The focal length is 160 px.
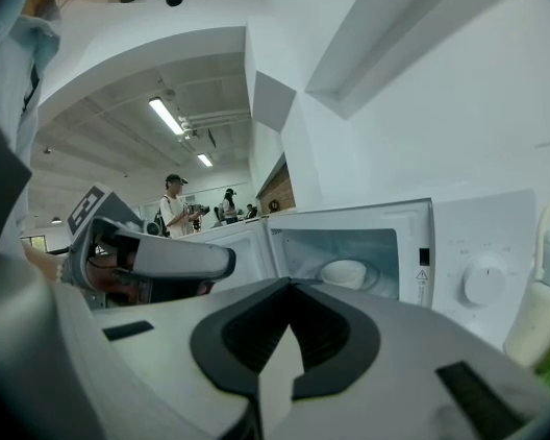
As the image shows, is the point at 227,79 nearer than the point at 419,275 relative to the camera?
No

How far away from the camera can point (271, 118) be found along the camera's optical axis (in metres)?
0.766

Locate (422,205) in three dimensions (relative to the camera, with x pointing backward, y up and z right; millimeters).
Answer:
(-122, 10, 151)

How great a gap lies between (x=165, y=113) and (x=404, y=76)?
289.2 cm

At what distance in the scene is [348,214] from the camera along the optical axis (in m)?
0.199

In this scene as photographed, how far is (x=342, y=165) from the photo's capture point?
53.9 centimetres

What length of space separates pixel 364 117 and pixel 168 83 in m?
2.676

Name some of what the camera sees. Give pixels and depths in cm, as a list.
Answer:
- bowl [345, 272]: 33.0 cm

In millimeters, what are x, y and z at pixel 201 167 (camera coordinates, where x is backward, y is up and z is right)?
(-4120, 1445, -2111)

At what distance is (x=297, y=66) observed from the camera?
1.535 ft

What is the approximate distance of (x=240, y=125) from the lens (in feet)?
9.920

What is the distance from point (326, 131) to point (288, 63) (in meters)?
0.372

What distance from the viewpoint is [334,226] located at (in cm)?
22.4

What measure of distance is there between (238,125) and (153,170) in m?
2.944

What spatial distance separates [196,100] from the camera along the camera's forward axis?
2.100 meters

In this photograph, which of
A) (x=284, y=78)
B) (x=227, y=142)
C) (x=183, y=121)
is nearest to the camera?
(x=284, y=78)

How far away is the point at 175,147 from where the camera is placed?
3425 mm

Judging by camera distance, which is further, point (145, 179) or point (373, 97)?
point (145, 179)
